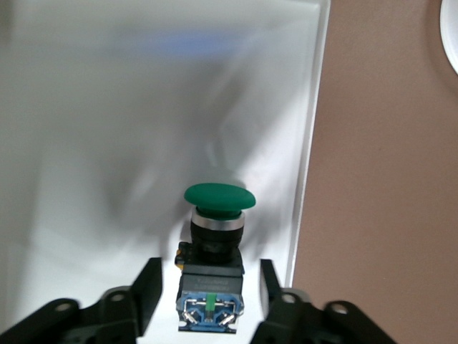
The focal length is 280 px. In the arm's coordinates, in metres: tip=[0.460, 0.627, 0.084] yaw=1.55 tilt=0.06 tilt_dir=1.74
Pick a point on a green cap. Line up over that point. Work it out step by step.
Green cap: at (218, 201)
Going straight down, the gripper lands at: (212, 274)
Gap right in the image ~ 0.004 m
Gap up in the image ~ 0.044 m
Image right, in the arm's axes = (cos(yaw), sin(yaw)) = (cos(1.55), sin(1.55)) = (0.021, 1.000)
Image up, in the arm's axes = (-sin(yaw), cos(yaw)) = (-1.000, 0.021)
Move = gap right * image right + gap up * image up = 0.004 * (0.021, 1.000) + 0.044 * (-1.000, 0.021) = (-0.044, 0.005) m
Goal = tip + move = (0.460, 0.627) + (-0.044, 0.005) = (0.416, 0.632) m
Length of the move = sqrt((-0.044)**2 + 0.005**2) = 0.044 m
Lined up before the move (within 0.02 m)? 0.044 >= 0.02, so no
